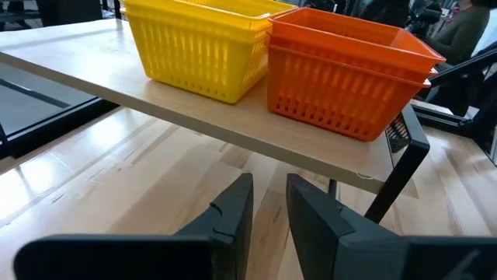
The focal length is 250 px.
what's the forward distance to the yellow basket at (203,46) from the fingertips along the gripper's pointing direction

about 10.7 centimeters

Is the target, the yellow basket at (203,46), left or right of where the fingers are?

left

